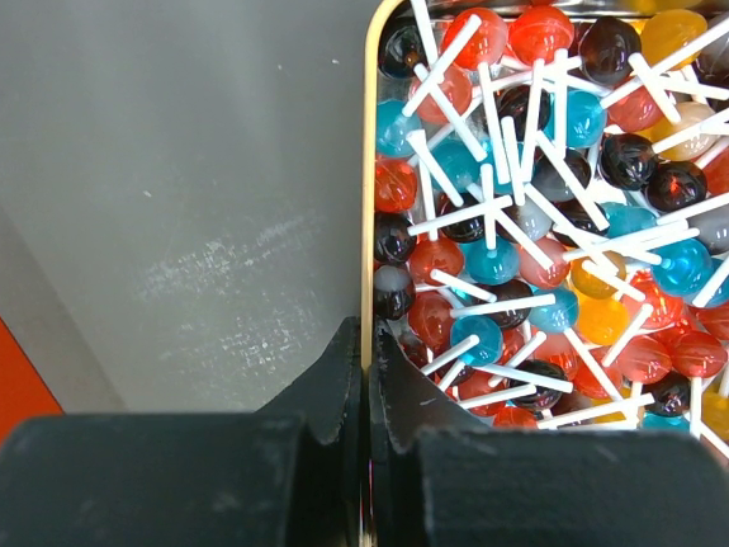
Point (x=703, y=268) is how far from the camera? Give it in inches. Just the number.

4.8

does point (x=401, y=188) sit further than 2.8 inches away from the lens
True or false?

true

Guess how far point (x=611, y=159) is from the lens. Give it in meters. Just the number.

0.120

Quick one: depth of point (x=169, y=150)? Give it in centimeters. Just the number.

13.8

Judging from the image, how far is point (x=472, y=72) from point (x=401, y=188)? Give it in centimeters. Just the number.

3.1

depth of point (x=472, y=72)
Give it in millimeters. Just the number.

115

